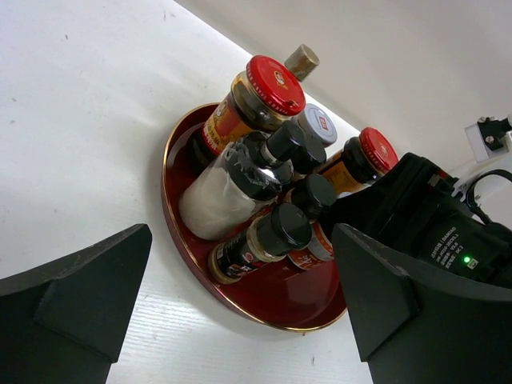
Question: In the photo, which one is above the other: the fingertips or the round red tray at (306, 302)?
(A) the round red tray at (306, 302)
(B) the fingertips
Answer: B

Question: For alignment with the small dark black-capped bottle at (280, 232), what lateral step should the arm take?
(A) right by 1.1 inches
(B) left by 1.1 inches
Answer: A

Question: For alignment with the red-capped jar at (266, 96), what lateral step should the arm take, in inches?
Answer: Right by 0.7 inches

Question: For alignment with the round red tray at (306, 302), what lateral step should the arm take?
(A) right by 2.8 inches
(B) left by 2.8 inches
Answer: A

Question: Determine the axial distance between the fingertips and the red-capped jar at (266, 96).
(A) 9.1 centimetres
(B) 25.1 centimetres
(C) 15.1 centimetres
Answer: C

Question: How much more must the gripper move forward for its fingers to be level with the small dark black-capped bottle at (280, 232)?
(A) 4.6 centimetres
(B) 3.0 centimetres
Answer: A

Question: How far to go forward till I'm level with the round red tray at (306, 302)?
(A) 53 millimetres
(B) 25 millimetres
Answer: A

